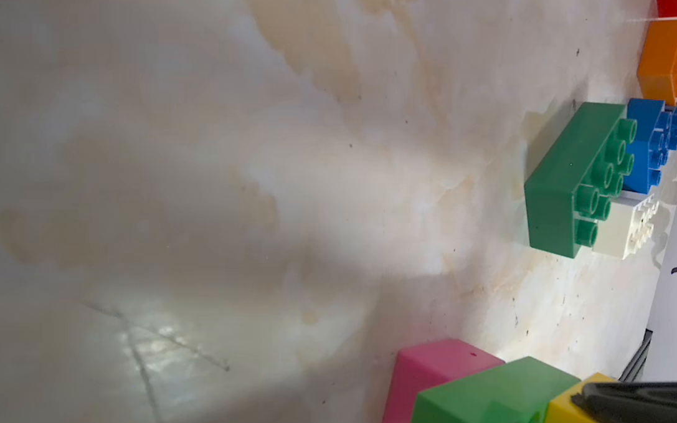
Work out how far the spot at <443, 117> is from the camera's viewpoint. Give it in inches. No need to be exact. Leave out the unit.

4

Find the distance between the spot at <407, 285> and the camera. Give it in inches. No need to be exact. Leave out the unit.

4

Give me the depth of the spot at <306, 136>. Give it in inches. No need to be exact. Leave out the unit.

3

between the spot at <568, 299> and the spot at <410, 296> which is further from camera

spot at <568, 299>

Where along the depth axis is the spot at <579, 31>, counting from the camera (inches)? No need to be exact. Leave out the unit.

6

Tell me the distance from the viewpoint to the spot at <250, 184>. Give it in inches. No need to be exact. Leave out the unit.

3

